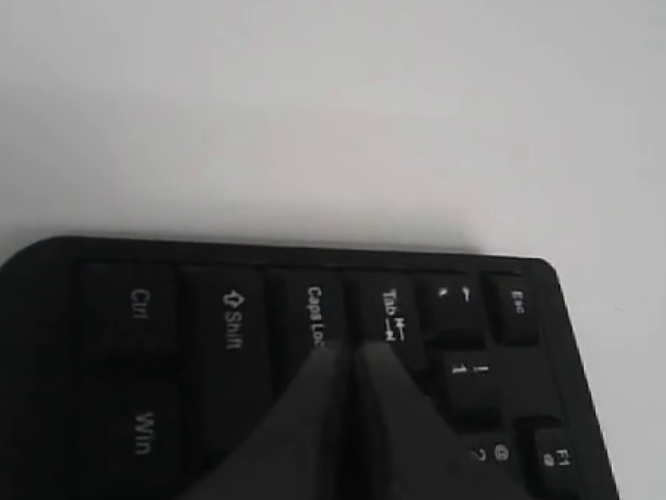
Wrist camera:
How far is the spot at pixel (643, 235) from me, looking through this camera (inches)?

10.0

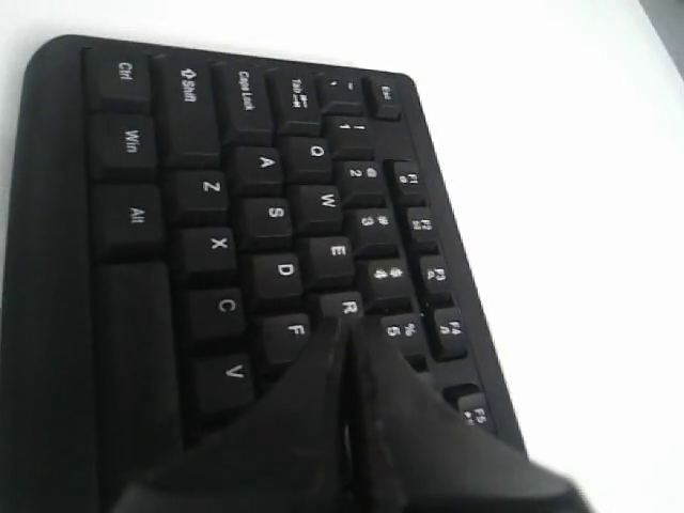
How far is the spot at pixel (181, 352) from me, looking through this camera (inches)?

5.5

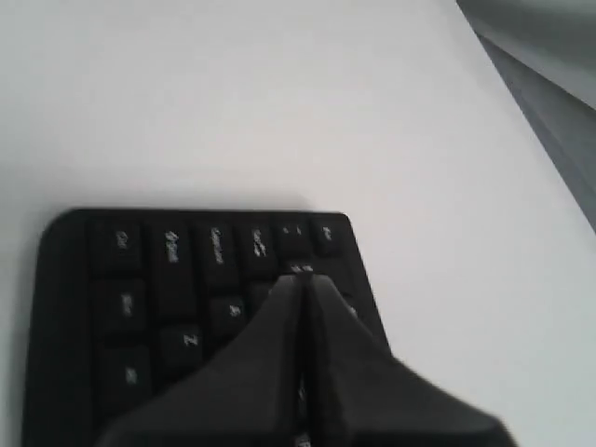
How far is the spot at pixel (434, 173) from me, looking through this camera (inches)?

13.0

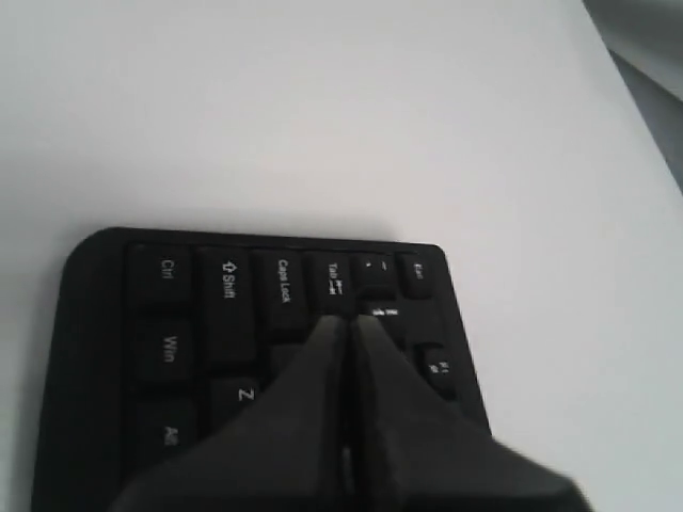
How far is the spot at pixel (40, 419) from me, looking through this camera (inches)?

5.4

